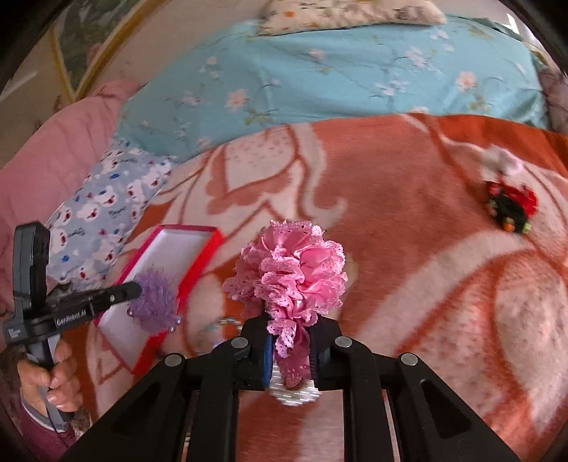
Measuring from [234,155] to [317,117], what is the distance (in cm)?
22.6

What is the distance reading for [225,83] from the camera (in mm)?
418

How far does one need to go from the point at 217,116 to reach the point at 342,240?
18.49 inches

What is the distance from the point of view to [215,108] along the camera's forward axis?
1.560 feet

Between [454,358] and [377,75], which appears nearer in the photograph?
[454,358]

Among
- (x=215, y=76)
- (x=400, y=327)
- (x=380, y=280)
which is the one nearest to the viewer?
(x=400, y=327)

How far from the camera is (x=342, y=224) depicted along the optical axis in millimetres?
317

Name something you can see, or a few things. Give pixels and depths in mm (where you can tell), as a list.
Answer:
- pink lace hair flower [295,270]
- box [170,248]: 412 mm
- black-red hairpiece [511,206]
- purple flower [156,300]: 201 mm

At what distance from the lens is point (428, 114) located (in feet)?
1.136

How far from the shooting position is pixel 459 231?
21.1 centimetres

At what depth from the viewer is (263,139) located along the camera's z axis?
47.7cm

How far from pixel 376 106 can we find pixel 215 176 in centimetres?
42.6

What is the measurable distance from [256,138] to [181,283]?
0.374 m

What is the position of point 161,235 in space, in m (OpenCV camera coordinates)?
(-0.299, -0.020, 0.456)

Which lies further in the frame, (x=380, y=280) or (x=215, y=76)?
(x=215, y=76)

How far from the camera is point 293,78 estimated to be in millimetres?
391

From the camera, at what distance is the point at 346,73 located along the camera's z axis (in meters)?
0.362

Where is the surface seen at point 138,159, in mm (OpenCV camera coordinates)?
(-481, -271, 548)
